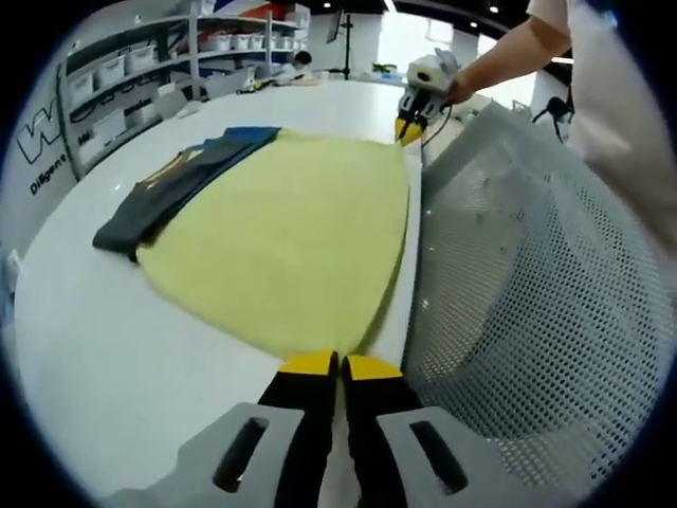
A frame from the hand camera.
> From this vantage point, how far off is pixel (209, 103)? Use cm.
It's 86.5 cm away.
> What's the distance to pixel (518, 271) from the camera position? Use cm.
Roughly 10.5 cm.
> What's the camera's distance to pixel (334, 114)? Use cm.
Around 50.7 cm.
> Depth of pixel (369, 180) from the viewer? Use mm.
The depth is 273 mm.
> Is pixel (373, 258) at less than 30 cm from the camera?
yes
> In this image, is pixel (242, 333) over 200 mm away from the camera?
no
